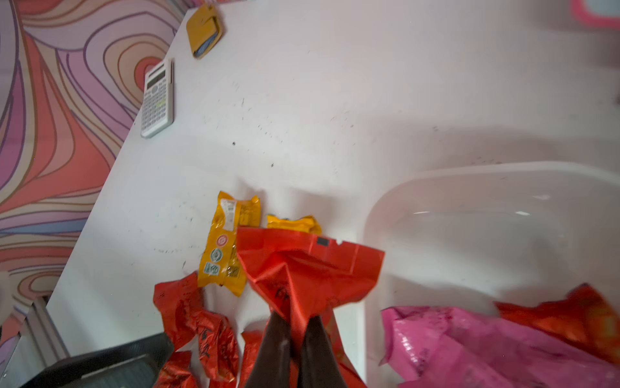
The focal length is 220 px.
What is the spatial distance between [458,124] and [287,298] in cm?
24.8

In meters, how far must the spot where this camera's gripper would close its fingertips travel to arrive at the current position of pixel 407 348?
0.11

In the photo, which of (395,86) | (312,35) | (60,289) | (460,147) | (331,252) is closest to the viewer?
(331,252)

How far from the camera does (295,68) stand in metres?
0.34

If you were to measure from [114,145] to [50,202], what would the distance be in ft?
0.53

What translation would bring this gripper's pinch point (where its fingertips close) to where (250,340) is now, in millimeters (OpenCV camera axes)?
(-57, 102, 146)

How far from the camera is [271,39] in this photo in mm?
382

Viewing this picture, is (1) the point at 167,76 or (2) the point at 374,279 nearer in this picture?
(2) the point at 374,279

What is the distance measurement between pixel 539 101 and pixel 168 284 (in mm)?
451

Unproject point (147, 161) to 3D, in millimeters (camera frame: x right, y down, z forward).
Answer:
(-303, -59, 429)

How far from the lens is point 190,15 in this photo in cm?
53.0

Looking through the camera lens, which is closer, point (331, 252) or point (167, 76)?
point (331, 252)

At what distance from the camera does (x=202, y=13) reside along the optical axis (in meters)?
0.46

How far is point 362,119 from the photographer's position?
27.2 centimetres

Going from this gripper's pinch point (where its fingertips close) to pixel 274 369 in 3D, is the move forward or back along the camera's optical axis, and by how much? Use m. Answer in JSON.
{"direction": "back", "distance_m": 0.035}

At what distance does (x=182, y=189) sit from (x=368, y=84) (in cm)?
32.5

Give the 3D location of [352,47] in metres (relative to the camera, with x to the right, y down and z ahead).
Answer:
(0.074, -0.194, 0.308)

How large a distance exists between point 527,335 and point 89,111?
0.74 m

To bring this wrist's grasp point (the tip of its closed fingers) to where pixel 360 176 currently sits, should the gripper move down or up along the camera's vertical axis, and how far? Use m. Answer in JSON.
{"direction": "up", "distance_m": 0.070}

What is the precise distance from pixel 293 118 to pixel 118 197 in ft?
1.28

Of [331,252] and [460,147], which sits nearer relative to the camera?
[331,252]

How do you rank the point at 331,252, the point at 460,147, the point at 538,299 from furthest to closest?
the point at 460,147 → the point at 538,299 → the point at 331,252

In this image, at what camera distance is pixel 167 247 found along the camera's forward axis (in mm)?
344

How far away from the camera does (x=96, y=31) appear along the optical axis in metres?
0.46

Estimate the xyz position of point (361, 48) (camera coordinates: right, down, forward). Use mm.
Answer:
(84, -189, 302)

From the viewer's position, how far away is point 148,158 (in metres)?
0.43

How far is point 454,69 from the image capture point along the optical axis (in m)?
0.24
